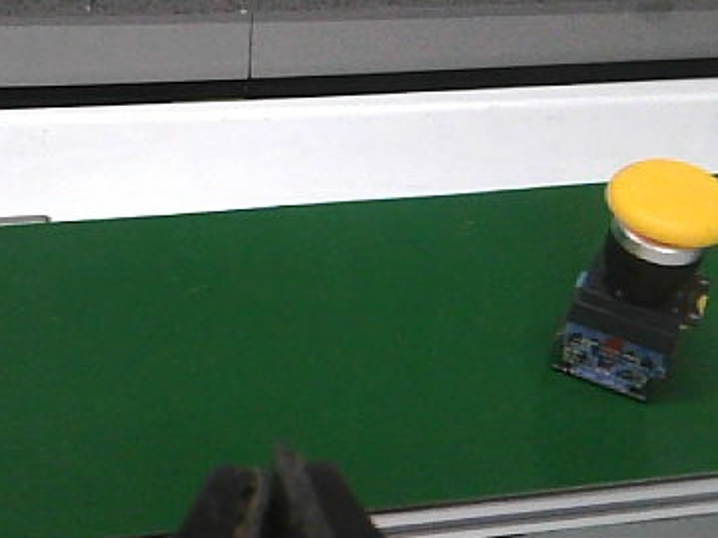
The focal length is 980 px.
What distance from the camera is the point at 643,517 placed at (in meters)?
0.328

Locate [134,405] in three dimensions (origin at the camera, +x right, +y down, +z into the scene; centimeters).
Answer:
(-7.5, 4.5, 31.9)

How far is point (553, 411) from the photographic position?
1.100 ft

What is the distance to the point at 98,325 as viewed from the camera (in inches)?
13.54

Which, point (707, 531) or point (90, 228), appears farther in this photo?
point (90, 228)

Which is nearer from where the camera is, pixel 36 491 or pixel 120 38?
pixel 36 491

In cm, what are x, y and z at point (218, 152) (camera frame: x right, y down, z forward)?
(-7.8, -6.5, 53.9)

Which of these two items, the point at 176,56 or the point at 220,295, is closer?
the point at 220,295

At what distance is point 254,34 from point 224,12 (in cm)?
2.3

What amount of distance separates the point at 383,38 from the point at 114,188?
0.183m

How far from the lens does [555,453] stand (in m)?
0.323

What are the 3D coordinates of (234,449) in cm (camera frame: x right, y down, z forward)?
(-4.0, 5.8, 31.0)

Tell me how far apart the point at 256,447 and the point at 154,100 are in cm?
31.7

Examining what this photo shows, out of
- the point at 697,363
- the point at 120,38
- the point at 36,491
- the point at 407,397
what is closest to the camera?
the point at 36,491

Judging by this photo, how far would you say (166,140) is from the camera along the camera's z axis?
0.542m

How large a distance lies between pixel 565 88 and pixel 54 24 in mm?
304

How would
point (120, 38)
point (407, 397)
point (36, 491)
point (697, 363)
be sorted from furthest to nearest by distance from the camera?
point (120, 38) → point (697, 363) → point (407, 397) → point (36, 491)

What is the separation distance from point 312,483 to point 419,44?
1.654ft

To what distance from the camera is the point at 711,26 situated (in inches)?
24.58

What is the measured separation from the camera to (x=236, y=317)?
35.4cm

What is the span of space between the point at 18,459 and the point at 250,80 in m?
0.334

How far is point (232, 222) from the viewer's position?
0.392 meters

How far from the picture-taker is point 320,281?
0.372m
